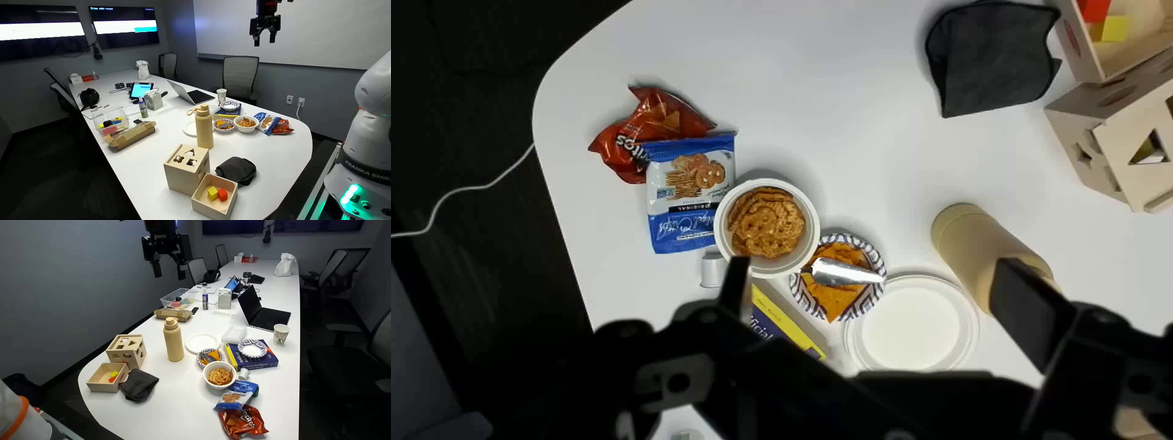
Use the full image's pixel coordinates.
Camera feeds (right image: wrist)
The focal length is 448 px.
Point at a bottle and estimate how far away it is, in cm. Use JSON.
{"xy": [968, 243], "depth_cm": 58.1}
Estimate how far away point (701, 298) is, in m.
0.762
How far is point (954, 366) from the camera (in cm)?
77.2
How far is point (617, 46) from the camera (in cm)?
62.9
